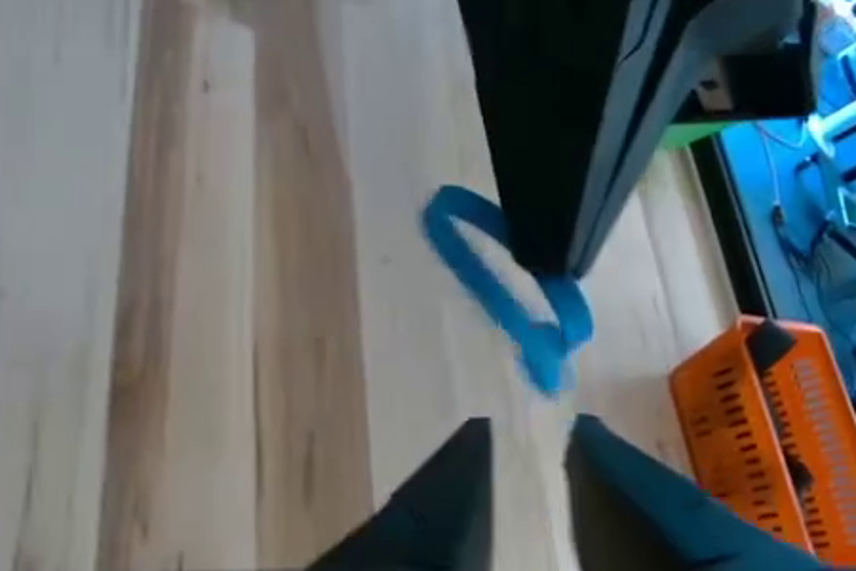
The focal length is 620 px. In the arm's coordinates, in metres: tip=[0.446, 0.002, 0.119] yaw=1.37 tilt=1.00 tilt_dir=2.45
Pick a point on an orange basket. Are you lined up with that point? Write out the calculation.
Orange basket: pixel (837, 520)
Spot straight below the gripper: (280, 539)
Gap right in the picture: about 0.336 m
Gap up in the picture: about 0.041 m
Picture right, in the arm's axes = (cos(yaw), sin(yaw)) = (cos(1.37), sin(1.37)) = (0.199, 0.980)
Picture up, in the arm's axes = (-sin(yaw), cos(yaw)) = (-0.980, 0.199)
Move = gap right * picture right + gap up * picture up = 0.336 * (0.199, 0.980) + 0.041 * (-0.980, 0.199) = (0.027, 0.337) m
New position = tip + move = (0.446, 0.002) + (0.027, 0.337) = (0.473, 0.339) m
Distance to move = sqrt(0.027^2 + 0.337^2) = 0.338 m
Lined up (within 0.02 m)? 0.338 >= 0.02, so no
